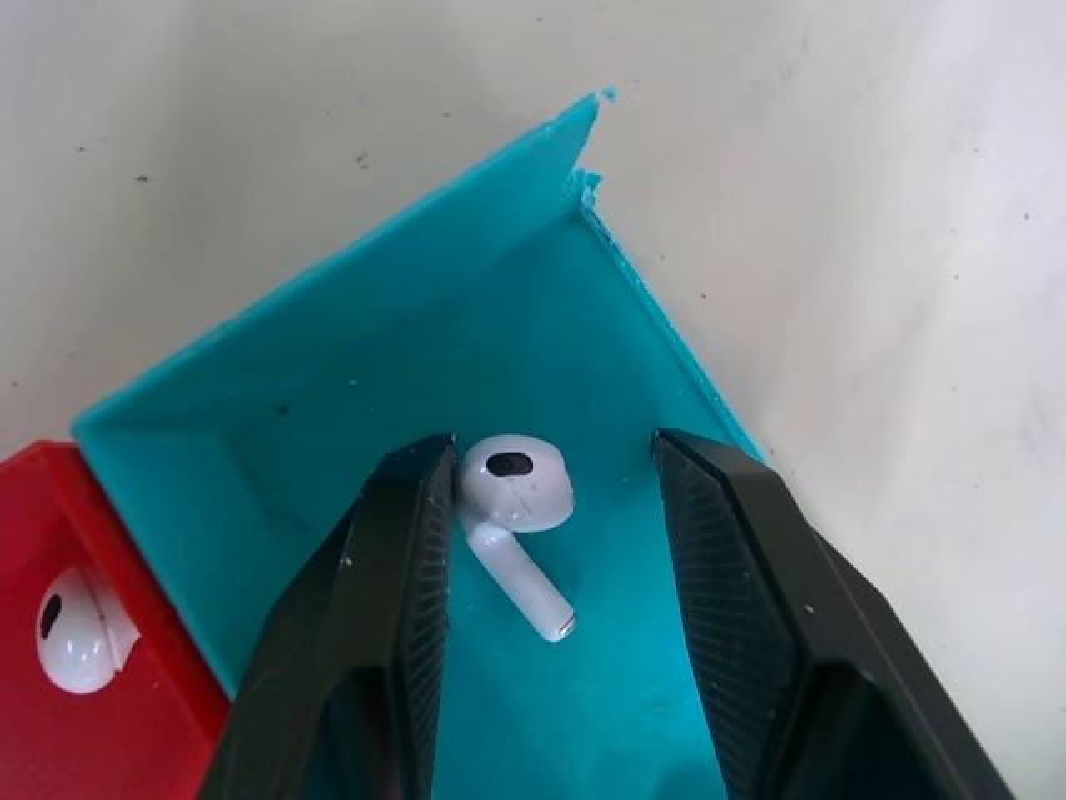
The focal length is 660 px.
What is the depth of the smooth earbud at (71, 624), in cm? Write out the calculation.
True size ≈ 1.4 cm
Endpoints: (44, 597), (118, 671)
Apparent size = √((118 − 44)² + (671 − 597)²) = 105 px
Distance = focal length × true size ÷ apparent size = 660 × 1.4 ÷ 105 = 8.8 cm
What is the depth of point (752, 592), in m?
0.064
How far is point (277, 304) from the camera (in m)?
0.075
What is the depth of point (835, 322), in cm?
11.2
